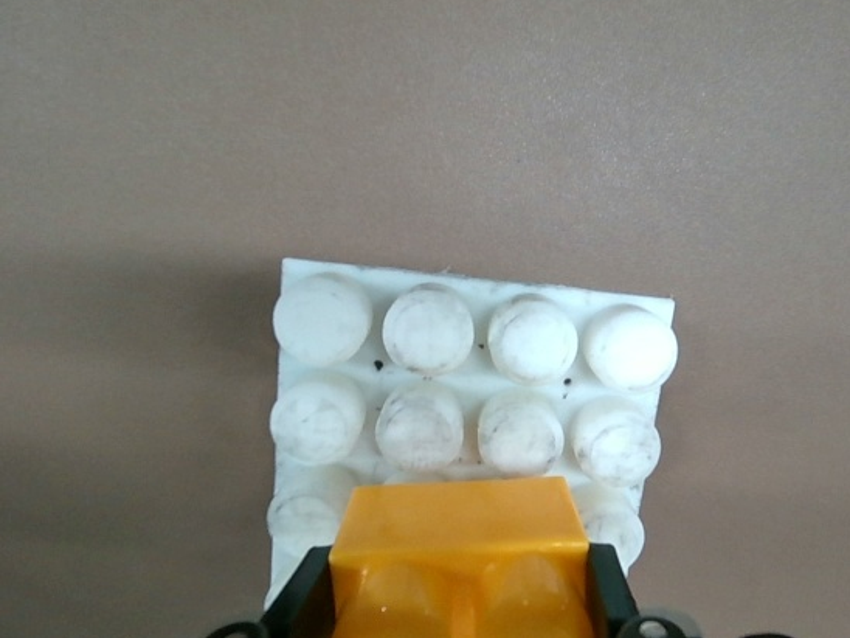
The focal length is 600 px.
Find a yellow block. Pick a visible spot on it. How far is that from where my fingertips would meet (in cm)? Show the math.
Where the fingertips would meet: at (463, 571), depth ≈ 16.4 cm
Yellow block: at (450, 570), depth ≈ 14.2 cm
Ahead = object depth - fingertip depth = 14.2 - 16.4 = -2.2 cm
Right of the fingertips ≈ -0.2 cm
Down from the fingertips ≈ -0.8 cm
Straight-line distance = √(ahead² + right² + down²) = √((-2.2)² + (-0.2)² + (-0.8)²) = 2.3 cm
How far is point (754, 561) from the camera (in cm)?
22.9
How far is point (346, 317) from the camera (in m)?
0.177
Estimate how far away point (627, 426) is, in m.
0.191
